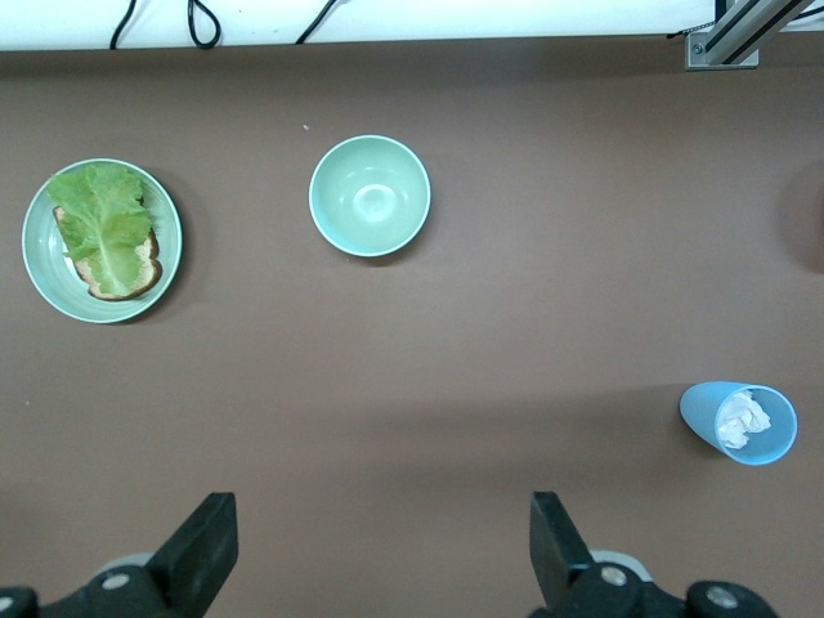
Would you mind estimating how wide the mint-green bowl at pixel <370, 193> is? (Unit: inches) I'd say 5.3 inches.
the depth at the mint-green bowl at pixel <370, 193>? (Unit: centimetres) 59.0 centimetres, roughly.
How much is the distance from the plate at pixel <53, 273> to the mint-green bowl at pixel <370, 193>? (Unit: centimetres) The distance is about 40.6 centimetres.
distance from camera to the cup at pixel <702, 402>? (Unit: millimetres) The camera is 532 millimetres from the cup at pixel <702, 402>.
